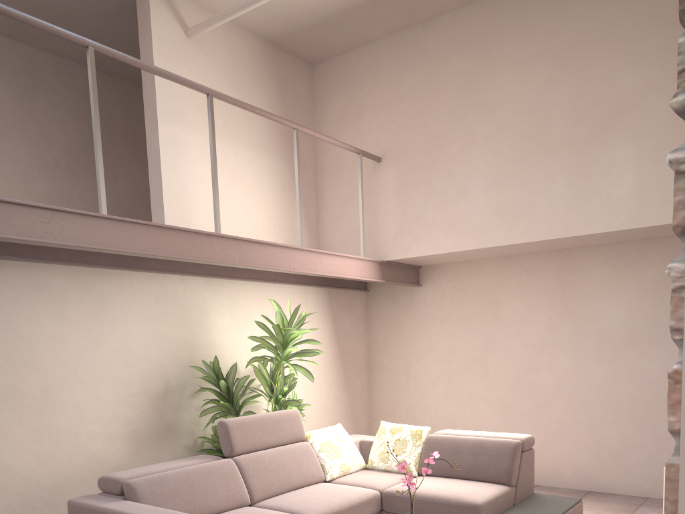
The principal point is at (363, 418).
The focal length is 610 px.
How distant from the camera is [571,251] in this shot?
5.54m

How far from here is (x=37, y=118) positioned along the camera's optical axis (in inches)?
223

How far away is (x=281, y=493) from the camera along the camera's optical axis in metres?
4.31

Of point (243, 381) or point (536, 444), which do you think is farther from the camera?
point (536, 444)

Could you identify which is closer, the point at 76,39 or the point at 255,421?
the point at 76,39

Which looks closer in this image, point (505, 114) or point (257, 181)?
point (505, 114)

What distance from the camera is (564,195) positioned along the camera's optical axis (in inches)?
191

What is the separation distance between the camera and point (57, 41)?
18.1 ft

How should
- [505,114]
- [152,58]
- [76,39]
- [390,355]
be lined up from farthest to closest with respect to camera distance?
[390,355] → [505,114] → [152,58] → [76,39]

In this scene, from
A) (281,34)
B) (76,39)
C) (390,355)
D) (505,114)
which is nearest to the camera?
(76,39)

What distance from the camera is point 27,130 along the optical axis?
18.4 ft

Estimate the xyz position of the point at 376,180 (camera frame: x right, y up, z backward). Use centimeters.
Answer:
(13, 231, -587)

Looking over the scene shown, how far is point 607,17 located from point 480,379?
10.3 ft

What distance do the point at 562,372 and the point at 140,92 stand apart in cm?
532

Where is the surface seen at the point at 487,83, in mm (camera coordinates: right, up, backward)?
(1055, 2827, -5118)

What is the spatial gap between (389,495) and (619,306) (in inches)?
109

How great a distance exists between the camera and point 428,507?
4174 millimetres

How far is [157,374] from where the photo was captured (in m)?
4.74

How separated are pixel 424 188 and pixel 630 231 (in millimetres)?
1867

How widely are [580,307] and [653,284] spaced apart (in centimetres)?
62

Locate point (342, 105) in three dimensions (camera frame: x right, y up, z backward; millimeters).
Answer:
(-200, 3103, -6000)

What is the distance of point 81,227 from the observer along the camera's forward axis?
347 centimetres

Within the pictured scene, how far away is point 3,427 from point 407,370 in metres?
4.04
